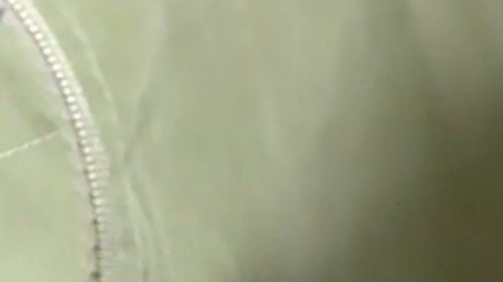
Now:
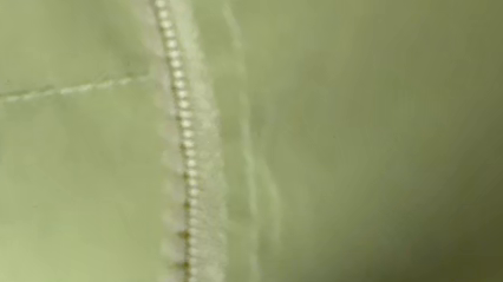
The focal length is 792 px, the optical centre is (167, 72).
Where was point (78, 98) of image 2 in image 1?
[8, 163]
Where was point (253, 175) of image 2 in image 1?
[123, 203]
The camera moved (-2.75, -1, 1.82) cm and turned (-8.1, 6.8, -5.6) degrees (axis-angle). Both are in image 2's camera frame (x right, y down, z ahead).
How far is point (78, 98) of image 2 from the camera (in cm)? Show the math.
In image 1: (8, 163)
Lens distortion: small, but non-square pixels can throw off triangulation
Estimated depth ≈ 9.9 cm
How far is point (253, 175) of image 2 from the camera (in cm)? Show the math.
In image 1: (123, 203)
Lens distortion: small, but non-square pixels can throw off triangulation
Estimated depth ≈ 8.3 cm
